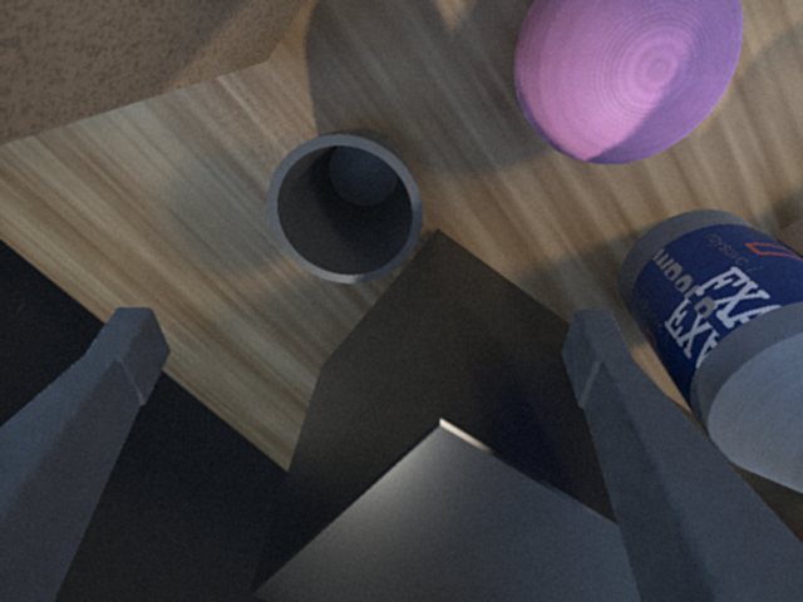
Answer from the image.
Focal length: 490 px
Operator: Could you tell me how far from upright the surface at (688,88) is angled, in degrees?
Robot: 69
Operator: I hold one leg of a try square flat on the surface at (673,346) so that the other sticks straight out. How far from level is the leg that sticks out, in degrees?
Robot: 0
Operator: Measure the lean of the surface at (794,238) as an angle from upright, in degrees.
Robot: 0
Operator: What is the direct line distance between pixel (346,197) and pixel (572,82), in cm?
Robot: 9.3
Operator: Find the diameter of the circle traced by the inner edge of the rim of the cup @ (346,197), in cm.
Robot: 4.0
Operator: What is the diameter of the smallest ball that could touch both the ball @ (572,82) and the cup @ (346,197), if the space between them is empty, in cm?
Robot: 3.7
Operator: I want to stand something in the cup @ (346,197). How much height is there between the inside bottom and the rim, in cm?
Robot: 4.4
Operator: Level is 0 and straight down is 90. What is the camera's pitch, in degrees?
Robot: 59
